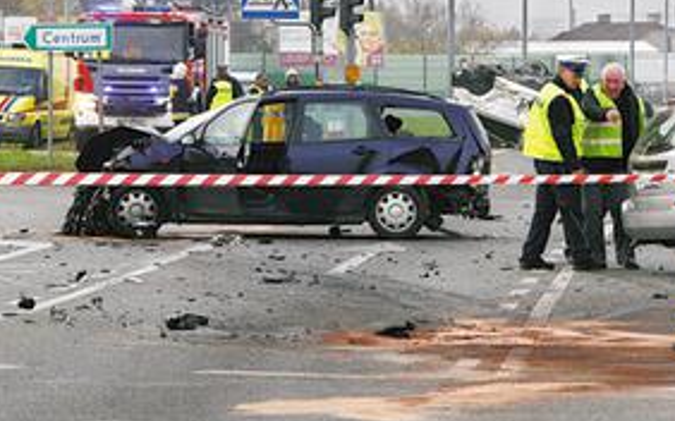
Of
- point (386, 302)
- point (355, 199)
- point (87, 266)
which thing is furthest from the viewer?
point (355, 199)

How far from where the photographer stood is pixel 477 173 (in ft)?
78.5

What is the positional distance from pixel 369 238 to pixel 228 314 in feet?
28.8

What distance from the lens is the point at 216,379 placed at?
11789mm

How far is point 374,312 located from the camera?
15.6m

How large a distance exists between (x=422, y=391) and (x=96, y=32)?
26.3 metres

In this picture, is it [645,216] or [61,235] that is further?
[61,235]

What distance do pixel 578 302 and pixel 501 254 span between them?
16.4 ft

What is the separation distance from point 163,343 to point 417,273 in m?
5.79

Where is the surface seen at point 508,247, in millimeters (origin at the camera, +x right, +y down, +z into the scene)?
(1639, 355, 22622)

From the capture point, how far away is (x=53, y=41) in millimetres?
36617

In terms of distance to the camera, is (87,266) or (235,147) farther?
(235,147)

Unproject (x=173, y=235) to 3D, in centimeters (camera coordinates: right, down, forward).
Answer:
(-167, 25, 2410)

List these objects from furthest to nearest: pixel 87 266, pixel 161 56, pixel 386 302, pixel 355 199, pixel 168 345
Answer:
pixel 161 56 > pixel 355 199 > pixel 87 266 > pixel 386 302 > pixel 168 345

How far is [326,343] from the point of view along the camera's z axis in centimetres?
1360

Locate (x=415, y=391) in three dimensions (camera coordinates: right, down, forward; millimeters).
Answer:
(371, 861, 11307)

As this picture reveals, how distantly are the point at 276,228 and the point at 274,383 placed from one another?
1416cm

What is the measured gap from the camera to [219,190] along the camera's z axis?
2324 centimetres

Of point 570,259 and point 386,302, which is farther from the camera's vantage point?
point 570,259

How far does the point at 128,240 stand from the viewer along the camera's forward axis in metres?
23.1

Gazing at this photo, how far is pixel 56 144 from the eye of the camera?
178 feet

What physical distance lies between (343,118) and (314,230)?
69.8 inches

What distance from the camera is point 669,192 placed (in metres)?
18.8
